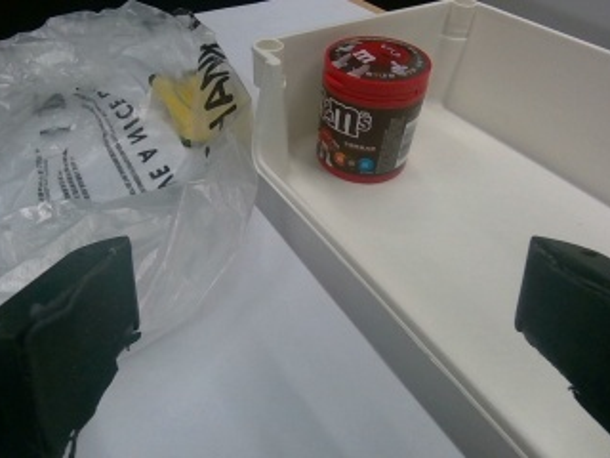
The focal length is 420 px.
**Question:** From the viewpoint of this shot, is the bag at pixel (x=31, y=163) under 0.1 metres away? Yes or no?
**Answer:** No

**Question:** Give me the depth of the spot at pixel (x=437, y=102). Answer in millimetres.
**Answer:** 358 millimetres, roughly.

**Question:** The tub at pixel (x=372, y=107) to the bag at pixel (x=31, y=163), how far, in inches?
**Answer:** approx 8.7 inches

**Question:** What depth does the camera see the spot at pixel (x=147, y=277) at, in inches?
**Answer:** Estimated at 7.0 inches.

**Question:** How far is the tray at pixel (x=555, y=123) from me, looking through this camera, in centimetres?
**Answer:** Around 29.2 centimetres.

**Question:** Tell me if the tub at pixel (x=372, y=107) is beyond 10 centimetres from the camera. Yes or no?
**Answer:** Yes

